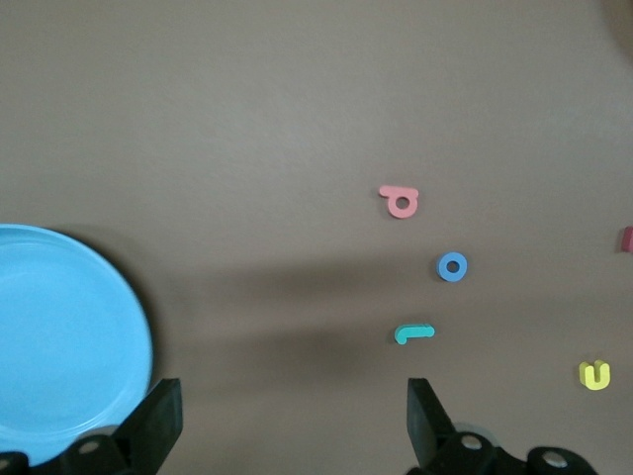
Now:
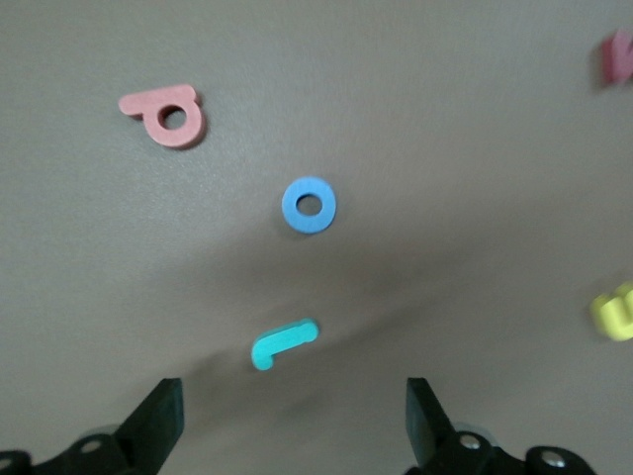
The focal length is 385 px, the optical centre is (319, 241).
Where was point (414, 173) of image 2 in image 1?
[509, 266]
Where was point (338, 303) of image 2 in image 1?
[449, 322]
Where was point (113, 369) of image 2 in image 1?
[323, 321]
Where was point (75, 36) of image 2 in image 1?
[367, 147]
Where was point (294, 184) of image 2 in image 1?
[449, 254]
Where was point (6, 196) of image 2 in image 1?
[304, 215]
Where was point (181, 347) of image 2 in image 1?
[361, 320]
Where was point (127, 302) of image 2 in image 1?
[343, 288]
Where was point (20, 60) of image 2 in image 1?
[336, 151]
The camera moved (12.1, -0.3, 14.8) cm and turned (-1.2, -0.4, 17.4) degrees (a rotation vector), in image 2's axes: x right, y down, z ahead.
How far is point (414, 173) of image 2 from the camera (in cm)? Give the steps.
In image 1: (509, 266)
Lens distortion: small
Corrected for the turn = (509, 266) rotated by (1.2, 0.4, -17.4) degrees = (510, 200)
Disparity in x = 510 - 414 = 96 px
Pixels from centre = 510 - 319 = 191 px
Depth = (focal length · move right - pixels from centre · move ahead) / disparity = (385 · 12.1 - 191 · 14.8) / 96 = (4658.5 - 2826.8) / 96 = 1831.7 / 96 = 19.1 cm
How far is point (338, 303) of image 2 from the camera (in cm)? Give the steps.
In image 1: (449, 322)
Lens distortion: small
Corrected for the turn = (449, 322) rotated by (1.2, 0.4, -17.4) degrees = (469, 271)
Disparity in x = 469 - 338 = 131 px
Pixels from centre = 469 - 319 = 150 px
Depth = (focal length · move right - pixels from centre · move ahead) / disparity = (385 · 12.1 - 150 · 14.8) / 131 = (4658.5 - 2220) / 131 = 2438.5 / 131 = 18.6 cm
